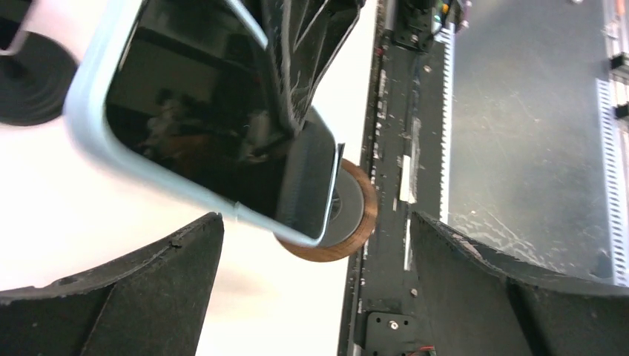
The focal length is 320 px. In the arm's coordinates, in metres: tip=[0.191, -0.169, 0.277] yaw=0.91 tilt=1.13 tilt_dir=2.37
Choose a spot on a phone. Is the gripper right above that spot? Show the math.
Phone: pixel (171, 119)
Going straight down, the gripper lands at: (304, 225)
Gap right in the image ≈ -0.055 m
Gap up in the image ≈ 0.023 m
Image right, in the arm's axes = (cos(yaw), sin(yaw)) = (cos(0.91), sin(0.91)) = (0.614, 0.790)
Image up, in the arm's axes = (-sin(yaw), cos(yaw)) = (-0.790, 0.614)
Move = gap right · image right + gap up · image up = -0.055 · (0.614, 0.790) + 0.023 · (-0.790, 0.614) = (-0.052, -0.029) m
Target = tip + move = (0.191, -0.169) + (-0.052, -0.029) = (0.139, -0.198) m
Length of the move = √((-0.052)² + (-0.029)²) = 0.060 m
Lined up (within 0.02 m)? 0.060 ≥ 0.02, so no
